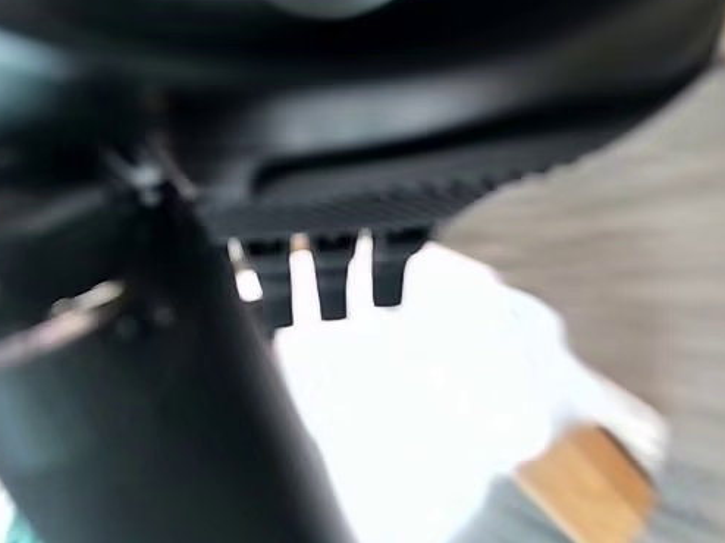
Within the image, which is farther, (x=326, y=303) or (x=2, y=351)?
(x=326, y=303)

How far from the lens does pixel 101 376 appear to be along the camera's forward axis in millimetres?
68

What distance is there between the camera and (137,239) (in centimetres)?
7.0

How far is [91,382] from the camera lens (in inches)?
2.64

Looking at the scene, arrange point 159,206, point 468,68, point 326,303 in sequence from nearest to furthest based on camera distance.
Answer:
point 468,68 → point 159,206 → point 326,303

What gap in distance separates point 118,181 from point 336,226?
54mm

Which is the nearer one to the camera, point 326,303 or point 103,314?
point 103,314

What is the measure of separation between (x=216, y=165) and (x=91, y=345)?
0.036m

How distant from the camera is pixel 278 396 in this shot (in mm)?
97

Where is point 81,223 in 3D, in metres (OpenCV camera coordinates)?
(-0.042, -0.007, 0.064)

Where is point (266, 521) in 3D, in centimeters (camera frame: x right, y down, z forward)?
(-1.7, 4.4, 7.8)

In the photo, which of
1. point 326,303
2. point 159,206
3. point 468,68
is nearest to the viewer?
point 468,68

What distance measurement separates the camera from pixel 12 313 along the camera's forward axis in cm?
6.8

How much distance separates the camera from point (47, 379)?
6.5 cm

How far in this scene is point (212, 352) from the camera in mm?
82

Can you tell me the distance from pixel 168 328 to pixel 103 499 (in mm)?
29

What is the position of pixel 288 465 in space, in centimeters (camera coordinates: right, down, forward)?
(-1.5, 3.9, 8.8)

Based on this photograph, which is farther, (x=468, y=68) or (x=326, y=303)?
(x=326, y=303)

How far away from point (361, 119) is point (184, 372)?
51 millimetres

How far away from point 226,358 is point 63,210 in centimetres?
3.8

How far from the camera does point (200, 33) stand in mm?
52

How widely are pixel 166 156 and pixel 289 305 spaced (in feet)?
0.299

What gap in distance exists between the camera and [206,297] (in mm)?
80
